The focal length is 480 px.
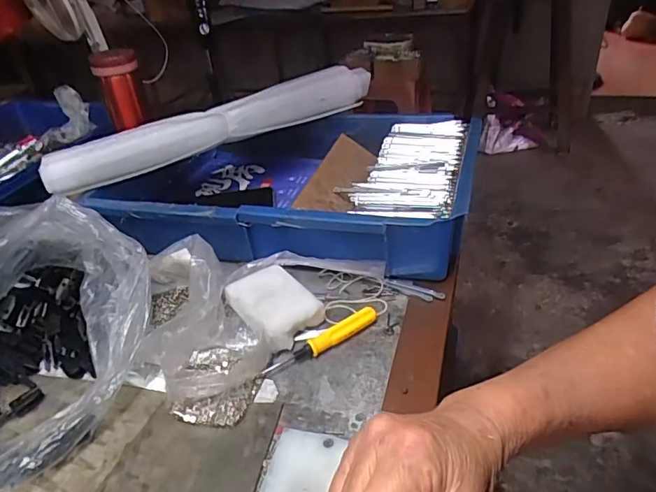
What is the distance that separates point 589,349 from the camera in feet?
0.987

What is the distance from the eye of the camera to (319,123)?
0.646 meters

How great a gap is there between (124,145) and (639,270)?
4.416 ft

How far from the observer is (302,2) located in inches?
65.50

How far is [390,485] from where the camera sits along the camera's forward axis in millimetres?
204

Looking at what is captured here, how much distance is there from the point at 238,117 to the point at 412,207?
0.796ft

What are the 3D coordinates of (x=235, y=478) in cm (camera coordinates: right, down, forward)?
(-6.3, 15.7, 32.7)

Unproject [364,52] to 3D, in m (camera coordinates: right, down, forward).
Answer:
(0.112, -0.601, 1.498)

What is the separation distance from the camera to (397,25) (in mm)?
1488

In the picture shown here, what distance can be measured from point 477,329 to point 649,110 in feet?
4.477

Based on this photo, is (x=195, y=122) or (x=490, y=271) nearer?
(x=195, y=122)

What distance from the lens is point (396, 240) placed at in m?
0.441

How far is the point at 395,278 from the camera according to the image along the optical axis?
477 millimetres

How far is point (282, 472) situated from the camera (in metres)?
0.319

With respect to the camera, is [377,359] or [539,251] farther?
[539,251]

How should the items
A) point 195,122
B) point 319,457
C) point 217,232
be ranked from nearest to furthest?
point 319,457 < point 217,232 < point 195,122

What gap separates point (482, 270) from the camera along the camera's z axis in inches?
55.76

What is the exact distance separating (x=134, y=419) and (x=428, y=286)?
277mm

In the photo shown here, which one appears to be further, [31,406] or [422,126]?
[422,126]

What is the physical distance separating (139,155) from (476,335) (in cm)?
93.5

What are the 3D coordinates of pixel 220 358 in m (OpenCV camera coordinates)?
(-0.091, 0.095, 0.410)

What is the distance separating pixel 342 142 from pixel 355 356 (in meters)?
0.341

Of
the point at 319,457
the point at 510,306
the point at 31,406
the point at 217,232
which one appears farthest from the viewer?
the point at 510,306
